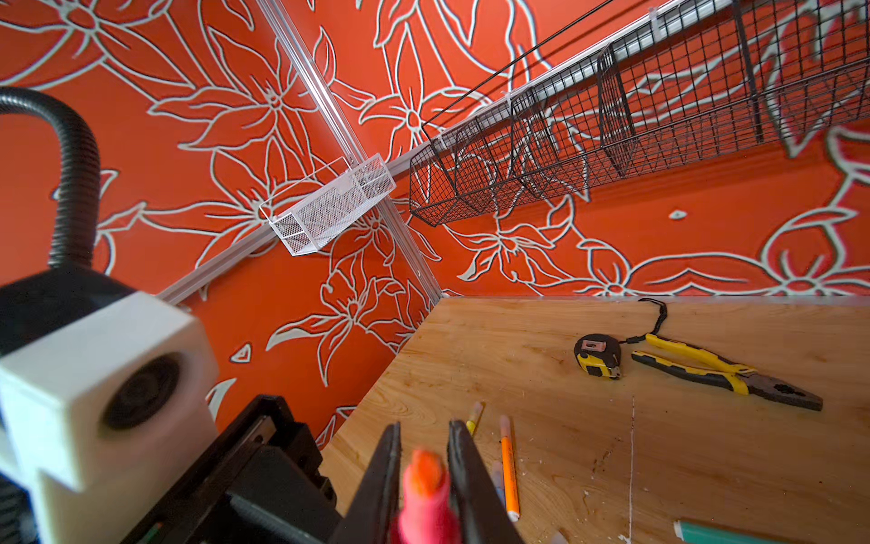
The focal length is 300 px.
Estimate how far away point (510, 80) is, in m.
0.501
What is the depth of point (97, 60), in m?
0.519
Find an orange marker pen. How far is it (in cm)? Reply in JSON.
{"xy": [509, 459], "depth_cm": 43.5}
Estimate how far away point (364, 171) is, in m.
0.692
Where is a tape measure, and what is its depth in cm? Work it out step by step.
Location: (596, 350)
Edge pixels: (597, 334), (597, 376)
Span in pixels = 376 - 334 = 42 px
Physical span ≈ 6.2 cm
Depth = focal length * physical span / span in pixels = 300 * 6.2 / 42 = 44.3 cm
